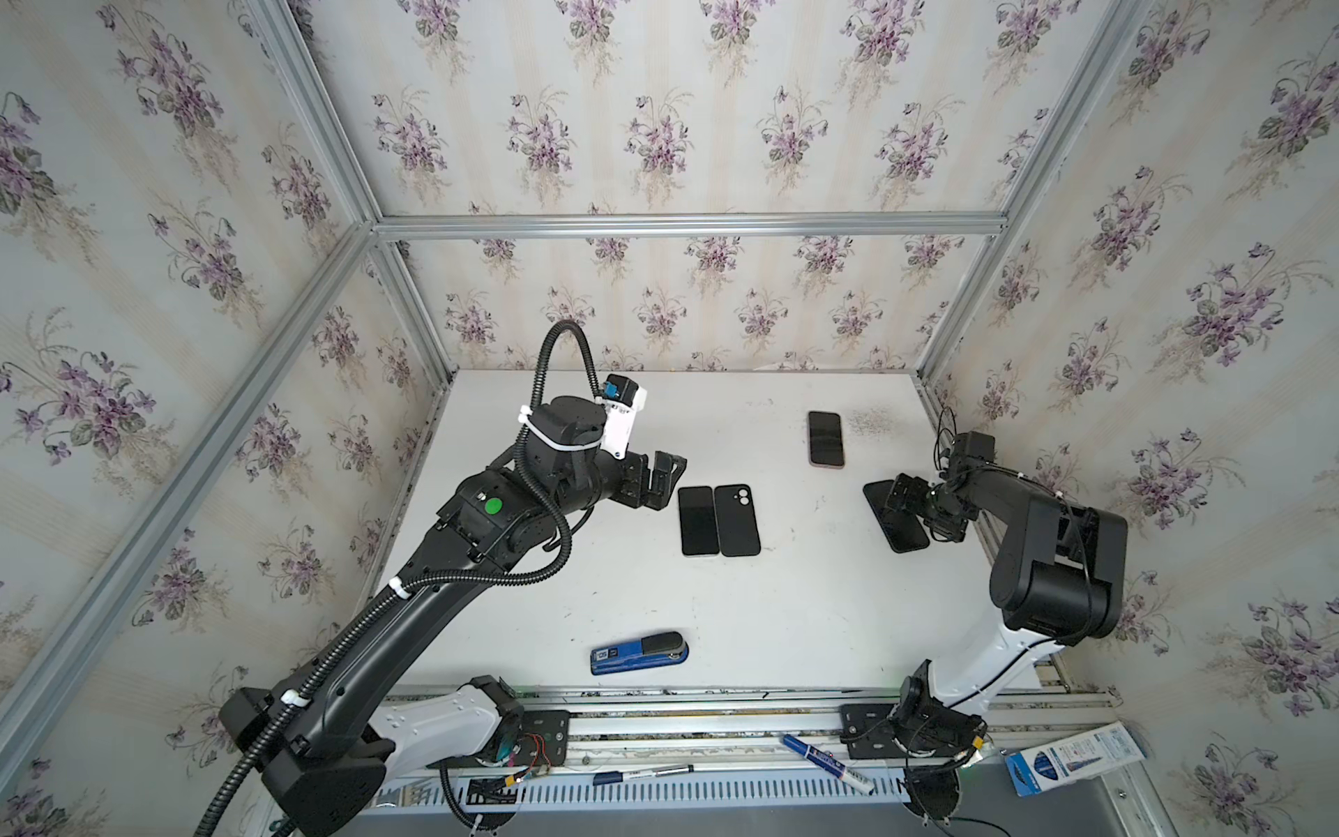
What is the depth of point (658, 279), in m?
1.13
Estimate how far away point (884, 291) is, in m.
1.14
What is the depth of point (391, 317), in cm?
106.6
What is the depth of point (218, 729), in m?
0.64
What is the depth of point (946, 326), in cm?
118.1
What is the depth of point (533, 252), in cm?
108.9
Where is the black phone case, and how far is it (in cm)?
(738, 524), 97.9 cm
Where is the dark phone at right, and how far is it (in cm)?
(823, 427), 114.0 cm
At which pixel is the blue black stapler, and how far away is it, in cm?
(656, 649), 77.9 cm
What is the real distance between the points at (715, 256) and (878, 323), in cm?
42.7
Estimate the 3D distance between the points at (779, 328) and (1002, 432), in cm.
51.8
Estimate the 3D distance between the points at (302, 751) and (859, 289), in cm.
116.4
